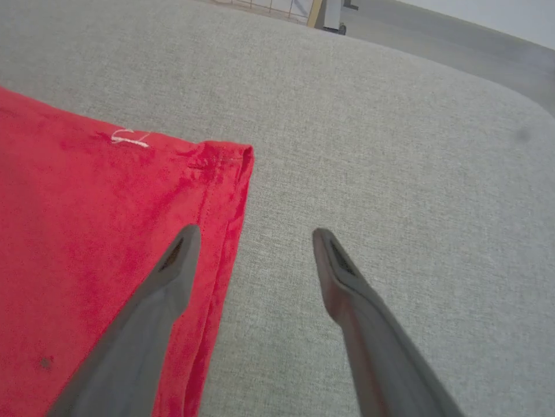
<question>Could you tell me how far apart the garment seen at (20, 202) and the point at (437, 179) really are?</question>
<answer>Just about 27.1 cm.</answer>
<question>does the camera sit more than 30 cm from the point at (437, 179)</question>
<answer>no</answer>
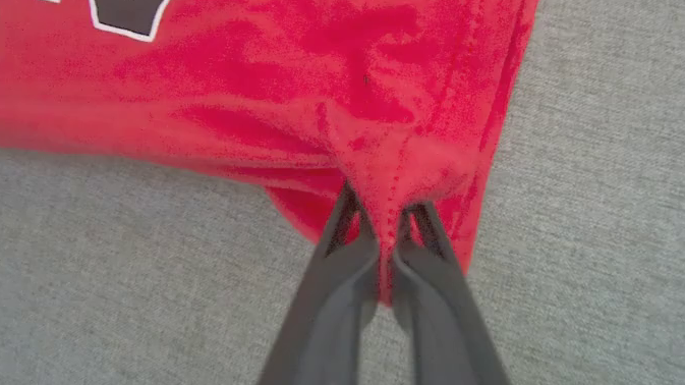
<question>Could you tell me how far apart the point at (489, 196) and the point at (62, 20) really are?</question>
<answer>Just about 19.3 cm.</answer>
<question>does the camera sit more than 11 cm from the point at (126, 347)</question>
<answer>yes</answer>
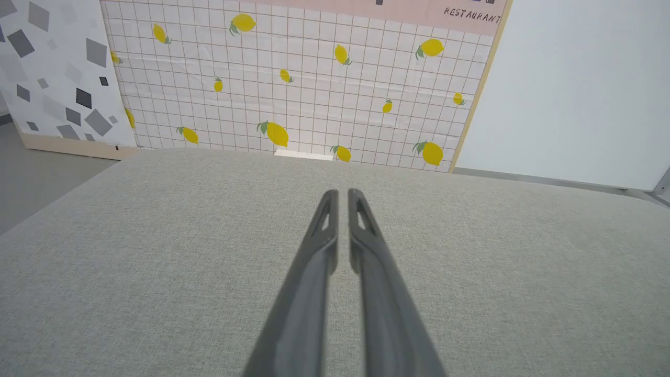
<question>Could you tell me how far apart the point at (165, 362) and the white grid-tiled lemon-print panel seen at (313, 89) really are?</question>
<answer>Just about 82.3 cm.</answer>
<question>does the camera sit more than 40 cm from the white grid-tiled lemon-print panel seen at (313, 89)</question>
<answer>yes</answer>
